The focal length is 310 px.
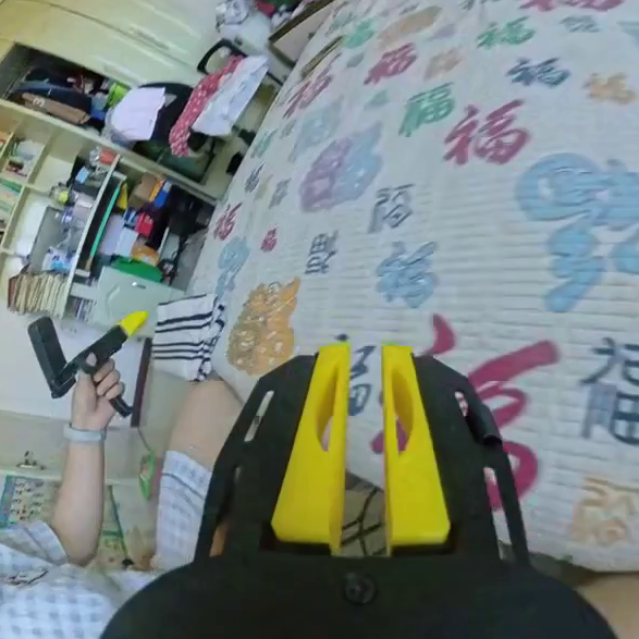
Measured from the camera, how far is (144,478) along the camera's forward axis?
149.2cm

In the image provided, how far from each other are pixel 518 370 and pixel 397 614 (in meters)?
0.241

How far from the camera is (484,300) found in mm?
256

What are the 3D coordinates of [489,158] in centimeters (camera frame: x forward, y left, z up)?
(28.7, -18.2, 18.7)

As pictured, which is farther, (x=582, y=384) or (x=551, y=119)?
(x=551, y=119)

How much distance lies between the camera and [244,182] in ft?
2.591

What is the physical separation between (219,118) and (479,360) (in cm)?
141.8

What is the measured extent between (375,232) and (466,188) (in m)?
0.123

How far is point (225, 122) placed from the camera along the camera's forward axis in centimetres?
118.0

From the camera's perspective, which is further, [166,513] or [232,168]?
[232,168]

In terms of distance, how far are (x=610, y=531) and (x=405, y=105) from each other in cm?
59.0

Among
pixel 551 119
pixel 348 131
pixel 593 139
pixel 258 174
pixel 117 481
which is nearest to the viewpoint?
pixel 593 139

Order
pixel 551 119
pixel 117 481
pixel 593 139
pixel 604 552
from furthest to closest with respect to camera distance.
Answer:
pixel 117 481
pixel 551 119
pixel 593 139
pixel 604 552

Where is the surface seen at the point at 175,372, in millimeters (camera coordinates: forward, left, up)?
(627, 314, -107)

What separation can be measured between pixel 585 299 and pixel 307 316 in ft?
1.090

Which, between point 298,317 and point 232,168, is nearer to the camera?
point 298,317

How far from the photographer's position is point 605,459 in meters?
0.146

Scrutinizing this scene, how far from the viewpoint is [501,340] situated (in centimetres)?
23.6

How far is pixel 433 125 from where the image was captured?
360 millimetres

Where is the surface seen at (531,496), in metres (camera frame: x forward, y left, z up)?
(0.179, -0.167, -0.140)

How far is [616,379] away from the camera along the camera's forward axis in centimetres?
15.8

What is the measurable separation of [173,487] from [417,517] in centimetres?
46.8

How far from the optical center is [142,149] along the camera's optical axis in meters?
1.853
